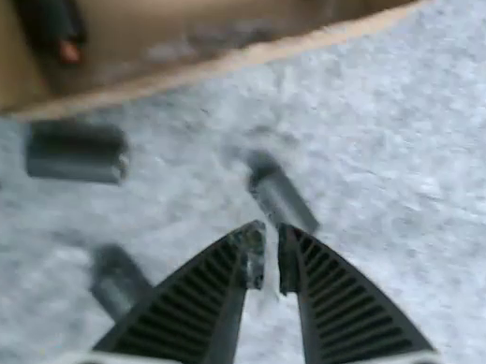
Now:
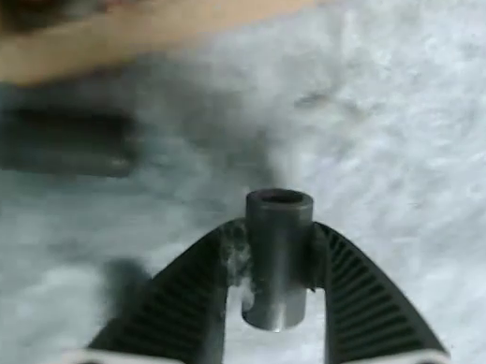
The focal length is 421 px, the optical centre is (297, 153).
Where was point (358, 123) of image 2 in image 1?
[293, 147]
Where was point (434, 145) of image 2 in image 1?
[350, 165]
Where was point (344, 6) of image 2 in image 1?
[285, 61]
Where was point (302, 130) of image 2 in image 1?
[251, 152]
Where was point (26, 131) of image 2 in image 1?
[47, 151]
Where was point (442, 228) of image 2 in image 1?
[354, 227]
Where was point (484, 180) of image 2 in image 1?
[387, 191]
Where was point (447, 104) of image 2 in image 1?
[360, 135]
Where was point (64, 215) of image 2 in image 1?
[70, 211]
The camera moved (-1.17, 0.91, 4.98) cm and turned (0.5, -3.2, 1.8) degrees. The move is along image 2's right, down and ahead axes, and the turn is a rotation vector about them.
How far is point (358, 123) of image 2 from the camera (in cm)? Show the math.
Match in image 1: (293, 147)
Lens distortion: small
Without the rotation = (293, 147) rotated by (-0.5, 3.2, -1.8) degrees = (316, 150)
Shift in x = 316 - 358 = -42 px
Pixels from centre = 316 - 297 = 19 px
Depth = (focal length * move right - pixels from centre * move ahead) / shift = (421 * (-1.17) - 19 * 4.98) / (-42) = (-492.57 - 94.62) / (-42) = -587.19 / (-42) = 14.0 cm
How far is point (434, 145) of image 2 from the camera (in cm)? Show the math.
Match in image 1: (350, 165)
Lens distortion: small
Without the rotation = (350, 165) rotated by (-0.5, 3.2, -1.8) degrees = (375, 167)
Shift in x = 375 - 434 = -59 px
Pixels from centre = 375 - 297 = 78 px
Depth = (focal length * move right - pixels from centre * move ahead) / shift = (421 * (-1.17) - 78 * 4.98) / (-59) = (-492.57 - 388.44) / (-59) = -881.01 / (-59) = 14.9 cm
